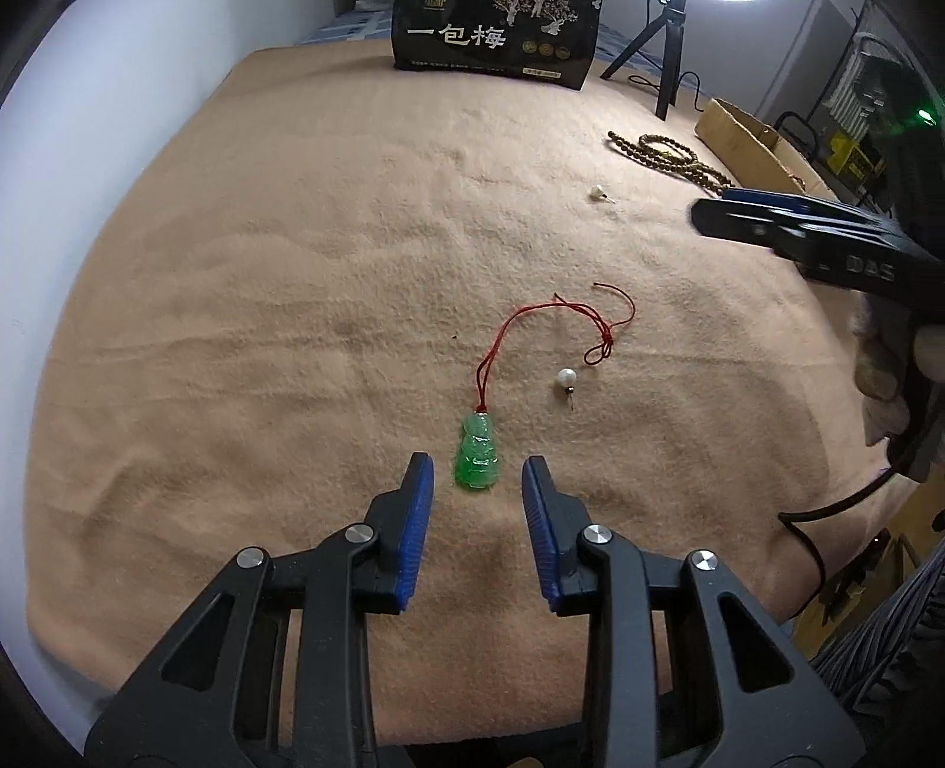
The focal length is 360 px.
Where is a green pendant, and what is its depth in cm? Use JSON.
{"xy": [477, 459], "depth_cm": 14.1}
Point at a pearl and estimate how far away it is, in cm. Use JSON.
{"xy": [566, 380], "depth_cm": 15.7}
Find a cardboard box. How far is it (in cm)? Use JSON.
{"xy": [730, 137], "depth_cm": 27.3}
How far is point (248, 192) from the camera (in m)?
0.191
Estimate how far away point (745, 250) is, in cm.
22.9
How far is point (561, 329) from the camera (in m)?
0.171
